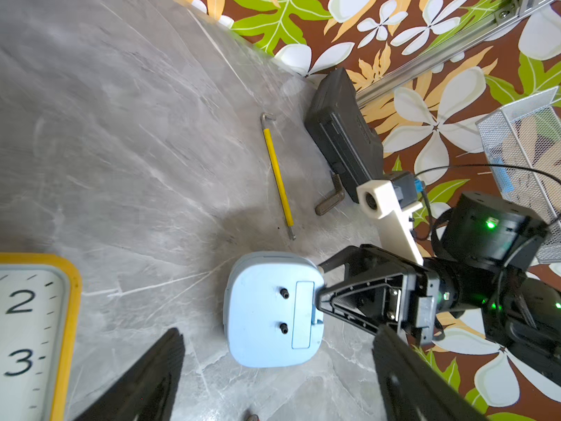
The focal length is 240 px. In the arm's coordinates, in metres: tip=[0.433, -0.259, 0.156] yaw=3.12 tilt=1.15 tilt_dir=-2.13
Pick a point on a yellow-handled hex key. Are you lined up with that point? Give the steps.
Yellow-handled hex key: pixel (266, 116)
Where the gripper would land if lowered vertically: (140, 334)
Offset right in the image ~ 0.115 m
Offset up in the image ~ 0.280 m
Image right, in the arm's axes = (cos(yaw), sin(yaw)) = (cos(3.12), sin(3.12)) = (-1.000, 0.022)
Image up, in the arm's axes = (-sin(yaw), cos(yaw)) = (-0.022, -1.000)
Move = offset right * image right + offset up * image up = 0.115 * (-1.000, 0.022) + 0.280 * (-0.022, -1.000) = (-0.121, -0.277) m
Goal = tip + move = (0.433, -0.259) + (-0.121, -0.277) = (0.312, -0.536) m
Distance to move = sqrt((-0.121)**2 + (-0.277)**2) = 0.302 m
Lined up (within 0.02 m)? 0.302 >= 0.02, so no
